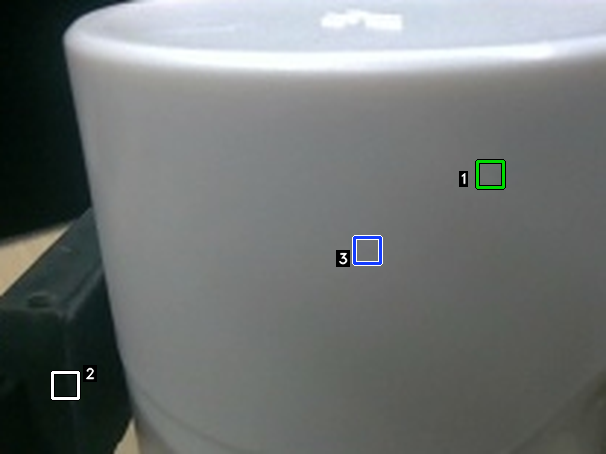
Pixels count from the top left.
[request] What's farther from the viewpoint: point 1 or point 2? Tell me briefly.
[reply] Point 2 lies farther out.
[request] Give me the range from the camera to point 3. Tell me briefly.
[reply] Maybe 0.051 m.
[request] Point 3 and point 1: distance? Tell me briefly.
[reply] Straight line: 0.011 m.
